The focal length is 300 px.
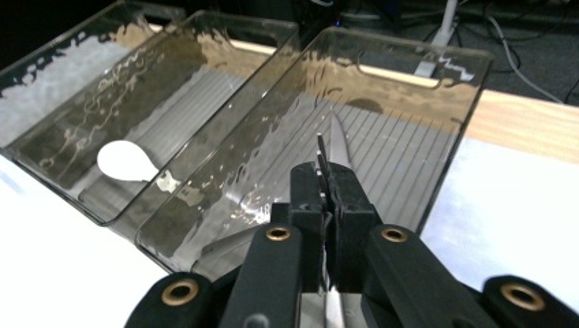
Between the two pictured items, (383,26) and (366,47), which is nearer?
(366,47)

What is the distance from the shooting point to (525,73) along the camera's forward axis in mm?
1198

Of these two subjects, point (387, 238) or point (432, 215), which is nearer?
point (387, 238)

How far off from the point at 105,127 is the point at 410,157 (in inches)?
12.99

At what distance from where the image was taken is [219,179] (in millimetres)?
242

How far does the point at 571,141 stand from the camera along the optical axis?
0.270 meters

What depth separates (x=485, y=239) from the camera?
22.3 cm

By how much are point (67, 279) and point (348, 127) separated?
11.93 inches

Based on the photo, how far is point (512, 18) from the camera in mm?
1408

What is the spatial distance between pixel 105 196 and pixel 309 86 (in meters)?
0.248

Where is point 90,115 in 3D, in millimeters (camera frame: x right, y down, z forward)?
(-216, -53, 320)

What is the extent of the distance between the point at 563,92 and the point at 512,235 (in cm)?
127.2

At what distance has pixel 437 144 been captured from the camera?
28.0 cm

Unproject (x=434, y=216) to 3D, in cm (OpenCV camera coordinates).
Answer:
(11.8, 4.3, 24.0)

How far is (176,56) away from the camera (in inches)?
15.08

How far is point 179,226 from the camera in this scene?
0.222 meters

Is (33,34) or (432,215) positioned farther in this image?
(33,34)
